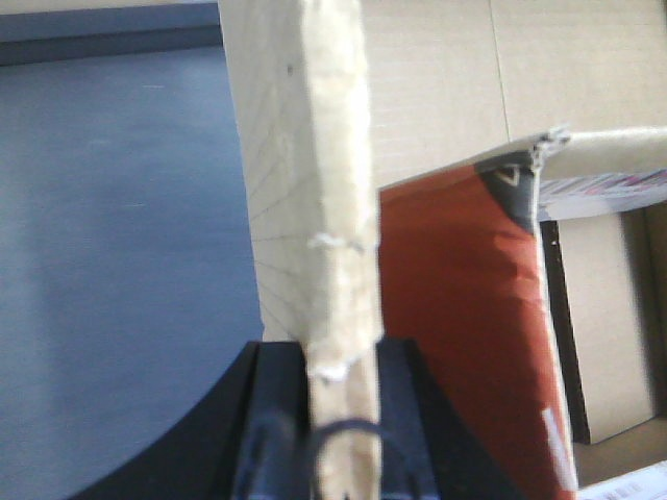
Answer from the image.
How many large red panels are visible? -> Just one
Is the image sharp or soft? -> Soft and slightly blurry
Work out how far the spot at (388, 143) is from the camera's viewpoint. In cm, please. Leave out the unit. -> 28.6
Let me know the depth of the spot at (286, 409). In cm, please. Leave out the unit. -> 8.5
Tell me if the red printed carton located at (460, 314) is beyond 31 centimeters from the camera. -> nope
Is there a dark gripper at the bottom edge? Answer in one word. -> Yes
